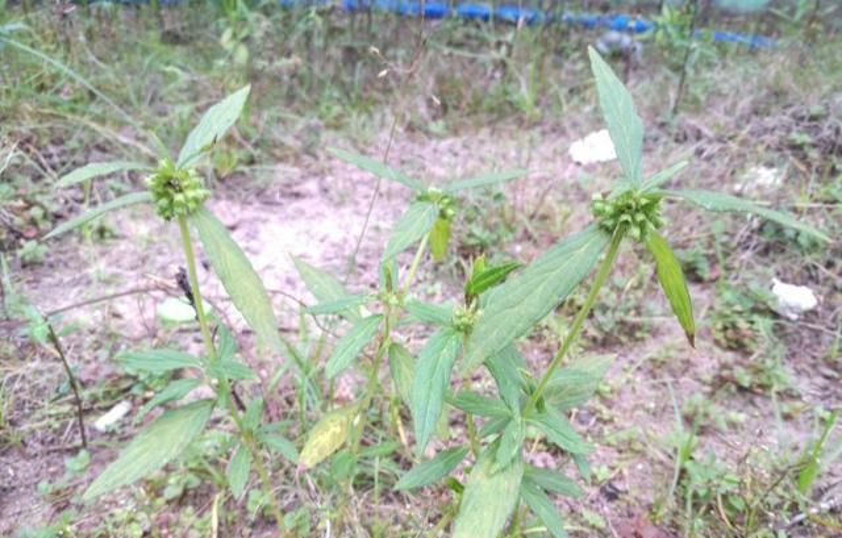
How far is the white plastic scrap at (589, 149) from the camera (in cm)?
61.8
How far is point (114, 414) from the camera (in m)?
0.350
